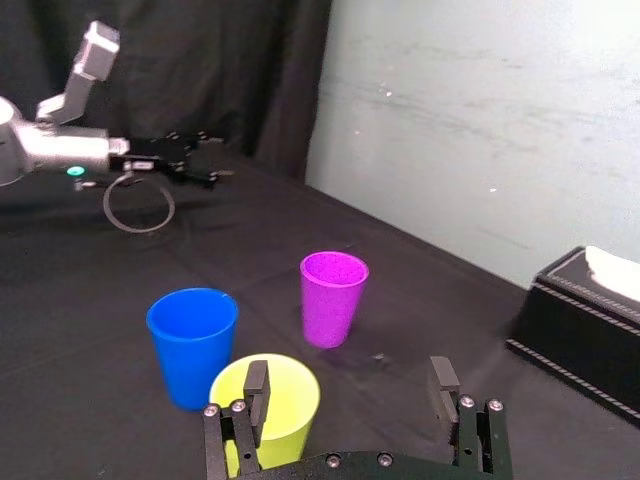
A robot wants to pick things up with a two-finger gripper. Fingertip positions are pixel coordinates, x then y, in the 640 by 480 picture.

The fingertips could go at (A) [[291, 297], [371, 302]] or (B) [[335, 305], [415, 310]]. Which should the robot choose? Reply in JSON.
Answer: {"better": "A", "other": "slips"}

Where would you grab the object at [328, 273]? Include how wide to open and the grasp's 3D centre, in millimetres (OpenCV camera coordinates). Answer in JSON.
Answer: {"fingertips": [[288, 287], [373, 299]], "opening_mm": 84, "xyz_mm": [7, 46, 388]}

